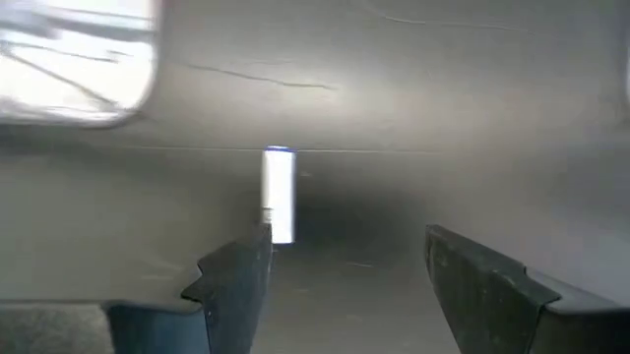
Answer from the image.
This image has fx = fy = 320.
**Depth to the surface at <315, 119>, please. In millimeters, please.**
147 mm

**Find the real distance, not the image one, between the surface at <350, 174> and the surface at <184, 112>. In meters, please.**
0.082 m

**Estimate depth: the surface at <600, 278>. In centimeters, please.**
15.3 cm

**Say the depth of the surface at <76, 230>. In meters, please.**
0.149 m

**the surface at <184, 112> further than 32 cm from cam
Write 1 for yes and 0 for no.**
0

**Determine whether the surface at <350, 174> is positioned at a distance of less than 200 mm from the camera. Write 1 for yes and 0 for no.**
1

